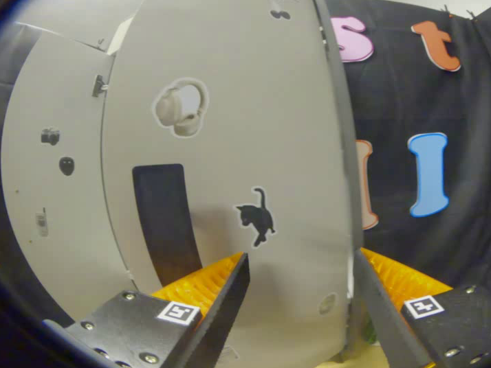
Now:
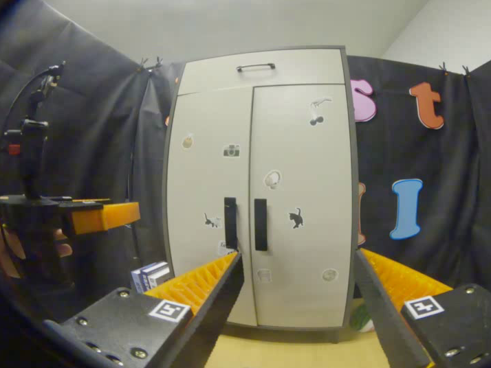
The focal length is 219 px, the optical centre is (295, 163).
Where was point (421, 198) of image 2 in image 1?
[446, 159]
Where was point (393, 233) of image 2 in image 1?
[414, 209]
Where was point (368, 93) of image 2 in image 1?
[359, 30]
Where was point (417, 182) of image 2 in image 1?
[440, 138]
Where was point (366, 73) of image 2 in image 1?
[354, 9]
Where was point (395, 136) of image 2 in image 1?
[403, 79]
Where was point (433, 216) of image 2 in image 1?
[463, 182]
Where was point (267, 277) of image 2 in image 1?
hidden
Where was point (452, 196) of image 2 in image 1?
[484, 155]
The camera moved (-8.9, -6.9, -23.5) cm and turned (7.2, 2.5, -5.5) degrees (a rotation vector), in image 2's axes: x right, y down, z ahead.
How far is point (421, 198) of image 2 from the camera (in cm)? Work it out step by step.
In image 1: (446, 159)
Lens distortion: too large to triangulate
Depth by eye ≈ 86.3 cm
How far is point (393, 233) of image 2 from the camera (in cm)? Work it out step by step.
In image 1: (414, 209)
Lens distortion: too large to triangulate
Depth by eye ≈ 84.7 cm
